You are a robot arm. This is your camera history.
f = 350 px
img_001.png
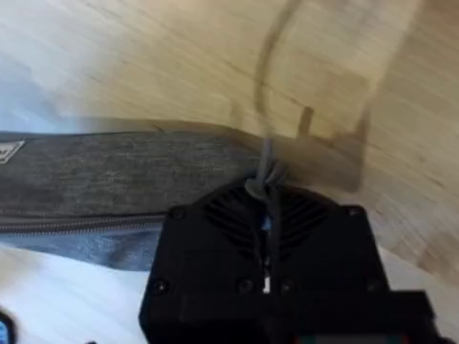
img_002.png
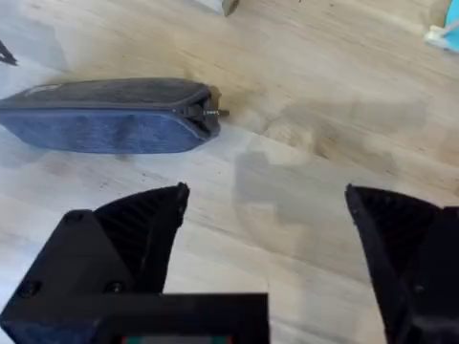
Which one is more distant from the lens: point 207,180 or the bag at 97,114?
Point 207,180.
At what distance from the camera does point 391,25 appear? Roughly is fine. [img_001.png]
~17 centimetres.
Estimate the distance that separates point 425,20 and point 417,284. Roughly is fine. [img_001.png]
~17 centimetres.
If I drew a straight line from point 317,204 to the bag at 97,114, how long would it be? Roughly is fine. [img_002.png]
~28 centimetres.
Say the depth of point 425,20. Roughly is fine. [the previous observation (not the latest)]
~16 centimetres.
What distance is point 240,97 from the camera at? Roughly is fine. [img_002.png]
~44 centimetres.
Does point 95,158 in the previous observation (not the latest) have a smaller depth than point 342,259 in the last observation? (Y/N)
Y.
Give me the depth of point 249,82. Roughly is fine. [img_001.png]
~21 centimetres.
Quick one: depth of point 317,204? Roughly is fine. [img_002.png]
~44 centimetres.
